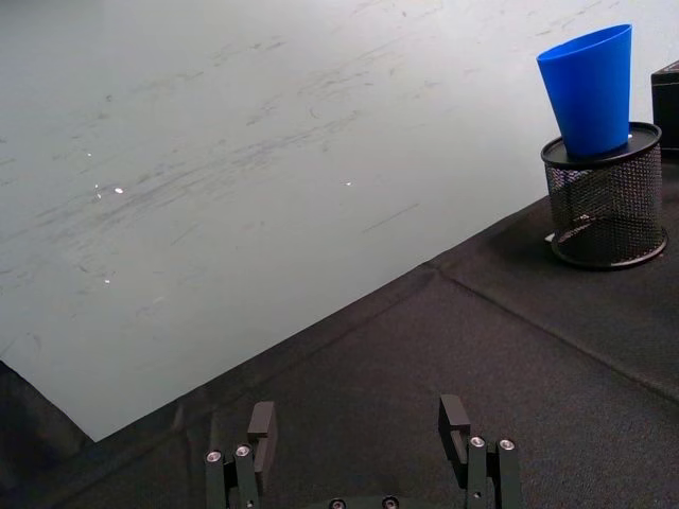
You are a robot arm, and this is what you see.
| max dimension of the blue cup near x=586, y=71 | 10 centimeters |
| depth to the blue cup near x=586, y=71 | 29 centimeters |
